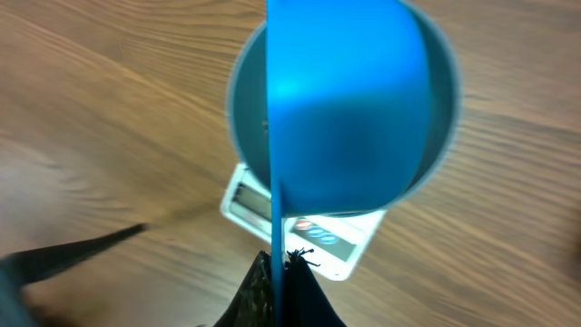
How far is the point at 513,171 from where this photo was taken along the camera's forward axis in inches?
10.80

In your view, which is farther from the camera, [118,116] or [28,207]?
[28,207]

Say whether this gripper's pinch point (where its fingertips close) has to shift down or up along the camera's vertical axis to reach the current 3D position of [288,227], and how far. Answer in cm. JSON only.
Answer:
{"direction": "down", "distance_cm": 3.4}

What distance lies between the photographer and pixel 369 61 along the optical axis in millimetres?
87

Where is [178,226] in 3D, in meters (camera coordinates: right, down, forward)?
(-0.134, 0.079, 0.358)

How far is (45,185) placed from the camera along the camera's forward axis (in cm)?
40.8

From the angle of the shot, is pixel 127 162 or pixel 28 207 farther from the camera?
pixel 28 207

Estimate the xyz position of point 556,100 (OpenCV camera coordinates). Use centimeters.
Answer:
(24.6, -5.6, 26.7)

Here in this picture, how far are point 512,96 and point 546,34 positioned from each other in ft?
0.203

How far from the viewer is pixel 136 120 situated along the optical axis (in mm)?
373

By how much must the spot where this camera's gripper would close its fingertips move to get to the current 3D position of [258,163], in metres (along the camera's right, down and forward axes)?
(-0.024, -0.034, 0.145)

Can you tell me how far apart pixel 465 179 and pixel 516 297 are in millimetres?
118

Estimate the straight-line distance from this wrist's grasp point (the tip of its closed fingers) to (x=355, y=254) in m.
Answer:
0.215

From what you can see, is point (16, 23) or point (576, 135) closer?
point (576, 135)

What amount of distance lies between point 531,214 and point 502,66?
0.142 metres

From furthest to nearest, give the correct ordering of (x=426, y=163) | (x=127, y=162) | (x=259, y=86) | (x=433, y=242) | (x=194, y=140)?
(x=127, y=162), (x=194, y=140), (x=433, y=242), (x=259, y=86), (x=426, y=163)

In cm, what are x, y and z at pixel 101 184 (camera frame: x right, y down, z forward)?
(-24.7, 3.0, 38.6)

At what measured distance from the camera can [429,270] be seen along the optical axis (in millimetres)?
292

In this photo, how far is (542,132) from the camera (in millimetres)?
269

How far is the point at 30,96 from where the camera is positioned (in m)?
0.416

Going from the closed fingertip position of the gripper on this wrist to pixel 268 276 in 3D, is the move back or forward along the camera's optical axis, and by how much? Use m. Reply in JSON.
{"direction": "back", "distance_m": 0.021}

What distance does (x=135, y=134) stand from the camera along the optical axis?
0.374m

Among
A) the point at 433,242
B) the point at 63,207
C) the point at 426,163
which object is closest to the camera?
the point at 426,163

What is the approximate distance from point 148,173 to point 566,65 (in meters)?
0.452

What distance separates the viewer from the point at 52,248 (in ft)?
0.584

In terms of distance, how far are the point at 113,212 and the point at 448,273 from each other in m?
0.398

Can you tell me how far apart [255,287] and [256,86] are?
212mm
